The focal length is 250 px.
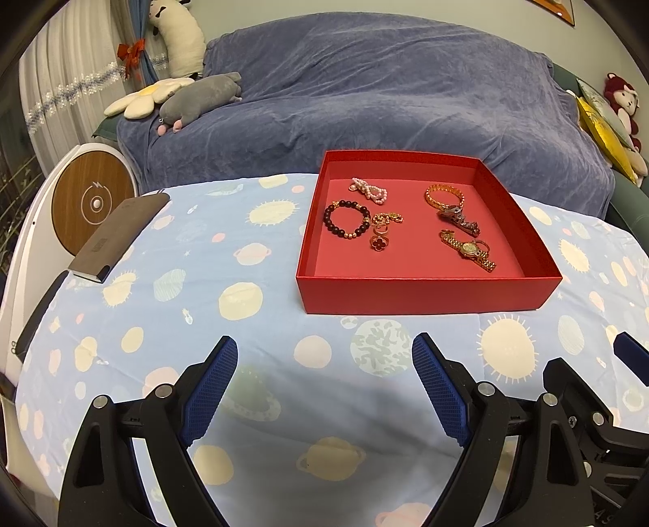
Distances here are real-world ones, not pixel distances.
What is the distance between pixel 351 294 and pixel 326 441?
11.0cm

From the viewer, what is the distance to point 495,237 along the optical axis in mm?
258

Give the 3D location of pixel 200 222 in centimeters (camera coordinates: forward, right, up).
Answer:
(32.5, -18.1, 7.2)

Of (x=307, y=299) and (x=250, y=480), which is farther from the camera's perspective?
(x=307, y=299)

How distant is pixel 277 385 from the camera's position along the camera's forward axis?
174 mm

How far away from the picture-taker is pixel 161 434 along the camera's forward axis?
0.148 feet

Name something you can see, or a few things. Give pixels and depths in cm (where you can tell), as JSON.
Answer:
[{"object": "dark flat case", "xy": [118, 237], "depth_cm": 30.8}, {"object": "gold bangle", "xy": [444, 194]}, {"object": "gold chain", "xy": [387, 219]}, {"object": "blue-covered sofa", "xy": [365, 101], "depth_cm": 72.4}, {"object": "red clover ring", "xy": [379, 242]}, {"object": "red open box", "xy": [422, 293], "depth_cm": 18.1}]

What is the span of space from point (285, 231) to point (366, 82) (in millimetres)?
960

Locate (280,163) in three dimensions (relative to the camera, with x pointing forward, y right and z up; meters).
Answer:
(0.784, -0.155, 0.367)

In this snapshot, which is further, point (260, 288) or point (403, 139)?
point (403, 139)

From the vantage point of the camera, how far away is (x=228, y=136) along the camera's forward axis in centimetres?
74.3

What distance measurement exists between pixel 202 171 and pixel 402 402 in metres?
0.977

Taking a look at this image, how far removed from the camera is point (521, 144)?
0.571 meters

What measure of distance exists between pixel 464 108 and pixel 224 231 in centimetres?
95.0

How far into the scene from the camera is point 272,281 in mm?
243

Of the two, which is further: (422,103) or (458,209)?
(422,103)

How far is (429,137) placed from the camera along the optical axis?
2.103ft

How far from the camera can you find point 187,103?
2.522 feet
